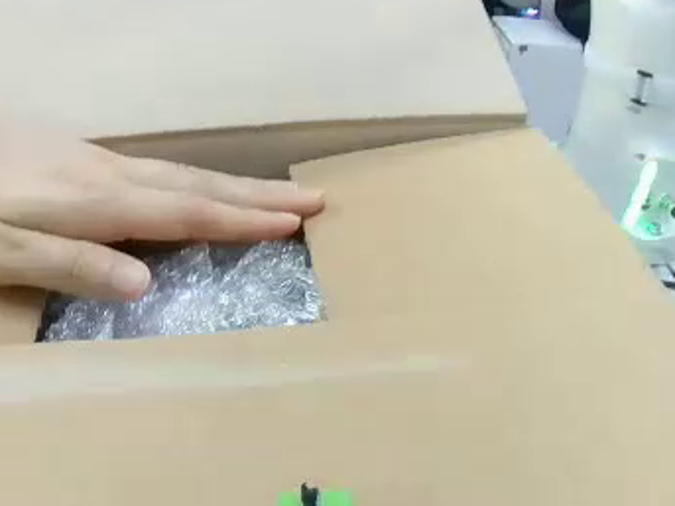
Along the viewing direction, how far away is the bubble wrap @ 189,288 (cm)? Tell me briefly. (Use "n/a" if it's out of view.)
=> Seen from the camera, the bubble wrap @ 189,288 lies at a depth of 24.1 centimetres.
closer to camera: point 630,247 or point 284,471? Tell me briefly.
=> Checking point 630,247 against point 284,471, the one with less depth is point 284,471.
